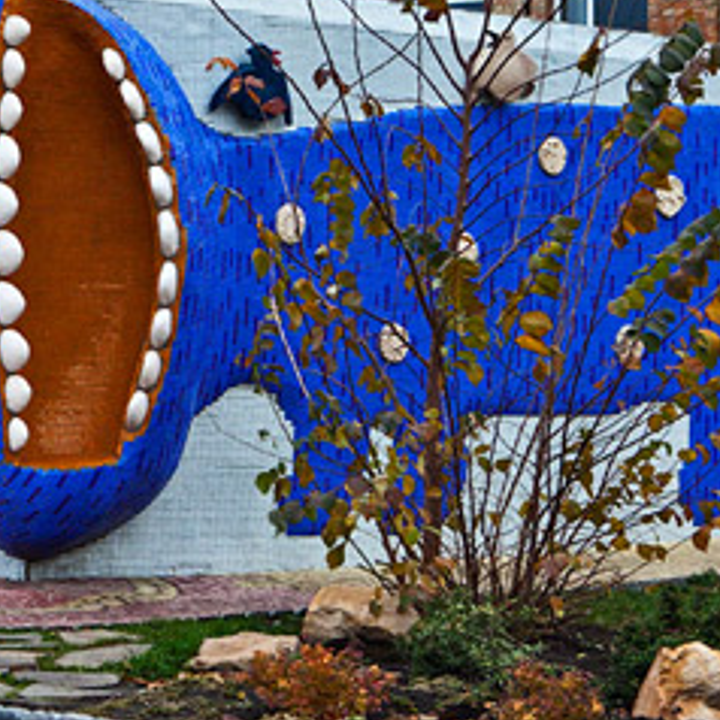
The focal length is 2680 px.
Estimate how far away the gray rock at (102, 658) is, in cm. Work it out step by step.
Opposite edges: (57, 664), (149, 647)
True size ≈ 37.8 cm
Size in the image = sqrt((149 - 57)^2 + (664 - 647)^2) = 94 px
Depth = focal length * true size / size in the image = 2680 * 37.8 / 94 = 1077.7 cm
